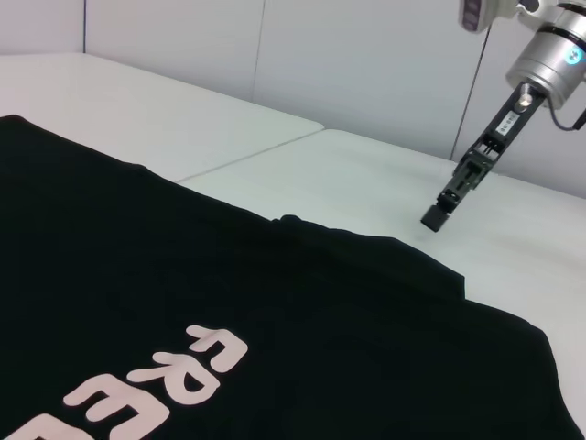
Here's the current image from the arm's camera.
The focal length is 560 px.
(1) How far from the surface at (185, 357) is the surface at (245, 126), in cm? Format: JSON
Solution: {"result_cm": 53.1}
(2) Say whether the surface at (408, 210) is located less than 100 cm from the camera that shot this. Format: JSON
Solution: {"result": true}
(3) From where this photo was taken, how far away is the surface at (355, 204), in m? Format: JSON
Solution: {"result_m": 0.612}
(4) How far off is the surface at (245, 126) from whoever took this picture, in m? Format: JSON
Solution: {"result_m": 0.821}
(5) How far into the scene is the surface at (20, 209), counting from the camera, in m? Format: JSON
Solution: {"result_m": 0.481}
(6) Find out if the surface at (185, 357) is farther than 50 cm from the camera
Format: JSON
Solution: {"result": false}
